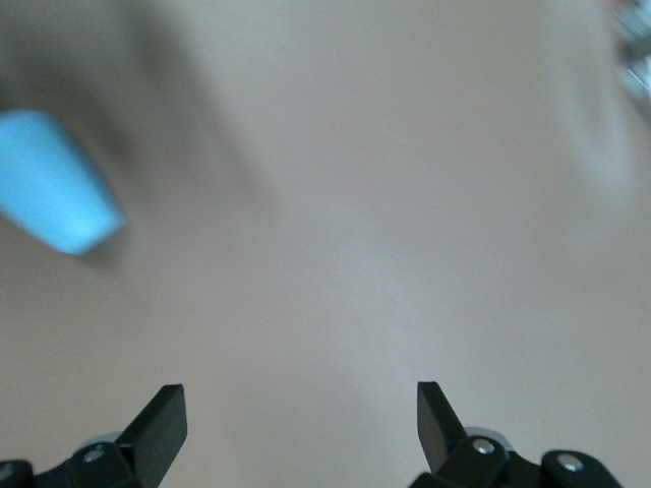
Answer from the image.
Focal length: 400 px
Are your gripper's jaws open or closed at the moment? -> The gripper is open, with a wide gap between its two black jaws.
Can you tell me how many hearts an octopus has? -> An octopus has three hearts.
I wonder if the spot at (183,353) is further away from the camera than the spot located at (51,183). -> Yep.
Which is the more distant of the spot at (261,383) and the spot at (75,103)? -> The spot at (261,383).
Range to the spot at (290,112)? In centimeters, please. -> 37.5cm.
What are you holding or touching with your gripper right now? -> Nothing
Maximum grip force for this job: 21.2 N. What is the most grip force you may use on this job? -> 21.2 N
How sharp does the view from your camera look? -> The image is soft and blurry, especially towards the top corners.
